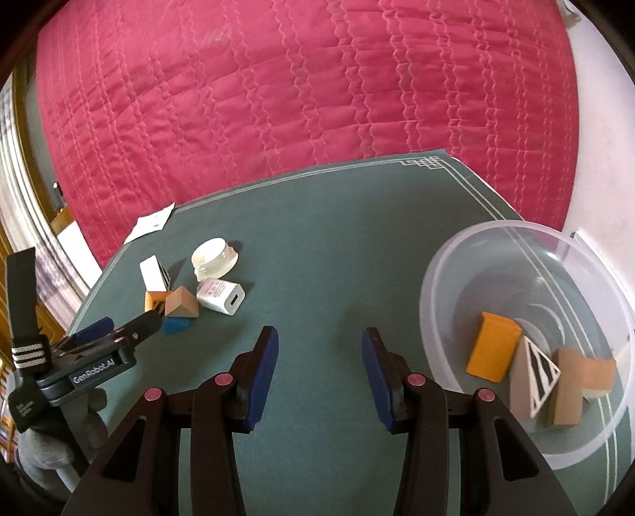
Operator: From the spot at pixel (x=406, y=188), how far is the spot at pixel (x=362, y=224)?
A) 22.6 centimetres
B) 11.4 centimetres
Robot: B
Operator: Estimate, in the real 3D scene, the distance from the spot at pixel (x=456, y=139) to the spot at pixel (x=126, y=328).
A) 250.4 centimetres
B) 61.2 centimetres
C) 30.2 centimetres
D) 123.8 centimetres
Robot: B
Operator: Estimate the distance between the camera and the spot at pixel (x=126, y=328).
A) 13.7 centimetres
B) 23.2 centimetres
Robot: A
